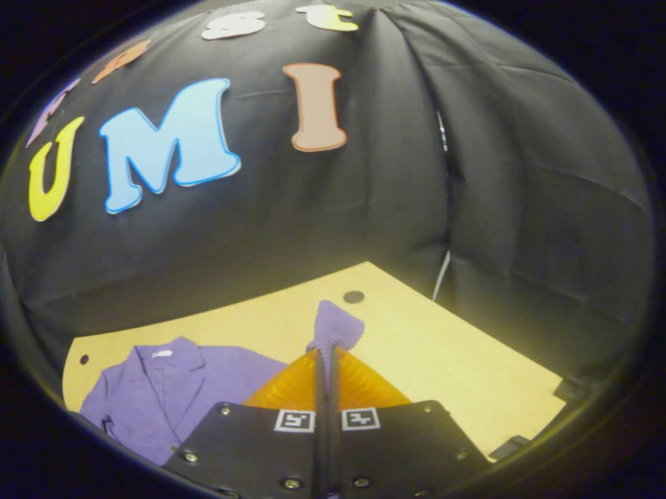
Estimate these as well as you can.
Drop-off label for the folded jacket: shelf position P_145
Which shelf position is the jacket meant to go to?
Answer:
Shelf position P_145
Measured from the camera, is point x=232, y=314 farther than the purple collared garment located at x=171, y=395?
Answer:
Yes
distance camera point x=318, y=365
(in mm)
Answer:
112 mm
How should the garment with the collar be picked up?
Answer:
Gently, by the collar or shoulders.
Which has the lower depth value, point x=476, y=202 or the table located at x=435, y=360?
Answer:
The table located at x=435, y=360
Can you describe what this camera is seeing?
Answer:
A gripper with orange fingers reaches over a light wood-coloured table with purple clothing on it. Black fabric hangs behind the table, decorated with large colourful letters. The view is a round fisheye image with dark edges.
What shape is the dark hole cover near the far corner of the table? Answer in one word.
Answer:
Round
